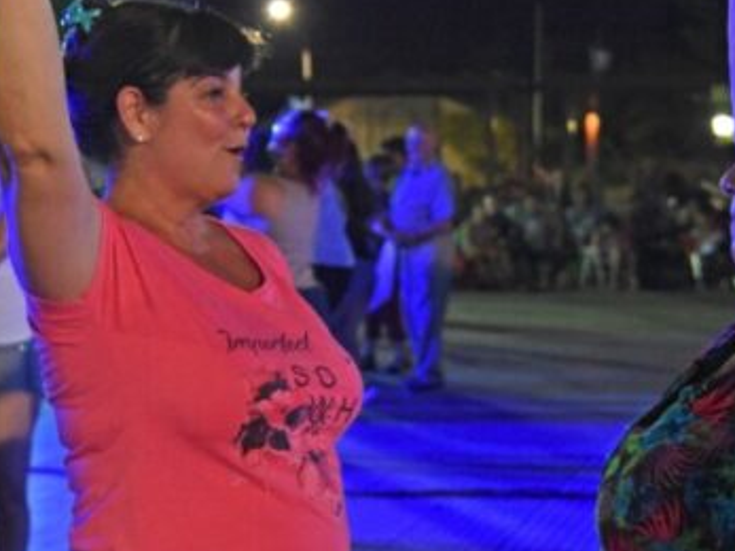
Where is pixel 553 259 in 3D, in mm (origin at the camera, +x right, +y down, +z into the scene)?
(2632, -226, 22565)

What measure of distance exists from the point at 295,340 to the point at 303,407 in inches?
4.4

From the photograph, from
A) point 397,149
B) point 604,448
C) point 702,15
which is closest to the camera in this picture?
point 604,448

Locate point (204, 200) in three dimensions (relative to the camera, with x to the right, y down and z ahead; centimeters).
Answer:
(-26, -12, 251)

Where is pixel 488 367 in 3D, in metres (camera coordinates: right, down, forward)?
(1.00, 0.76, 13.23)

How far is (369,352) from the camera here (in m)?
13.6

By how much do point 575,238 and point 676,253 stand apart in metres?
1.45

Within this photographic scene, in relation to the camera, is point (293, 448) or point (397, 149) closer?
point (293, 448)

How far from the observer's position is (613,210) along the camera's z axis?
2426 centimetres

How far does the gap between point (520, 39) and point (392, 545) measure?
1613 inches

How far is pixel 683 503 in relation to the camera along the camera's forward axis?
2.15 meters

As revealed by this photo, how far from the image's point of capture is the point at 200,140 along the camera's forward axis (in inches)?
97.3

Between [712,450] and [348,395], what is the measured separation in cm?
62

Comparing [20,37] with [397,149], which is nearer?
[20,37]

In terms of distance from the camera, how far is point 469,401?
11.2 meters

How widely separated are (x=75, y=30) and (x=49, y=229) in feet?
1.51

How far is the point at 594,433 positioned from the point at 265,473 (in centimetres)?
753

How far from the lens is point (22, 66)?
212 cm

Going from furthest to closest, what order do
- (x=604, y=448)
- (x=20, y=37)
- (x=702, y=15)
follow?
(x=702, y=15), (x=604, y=448), (x=20, y=37)

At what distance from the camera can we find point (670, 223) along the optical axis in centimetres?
2285

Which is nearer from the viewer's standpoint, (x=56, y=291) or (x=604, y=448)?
(x=56, y=291)

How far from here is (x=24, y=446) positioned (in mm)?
5308

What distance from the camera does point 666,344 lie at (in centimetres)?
1492
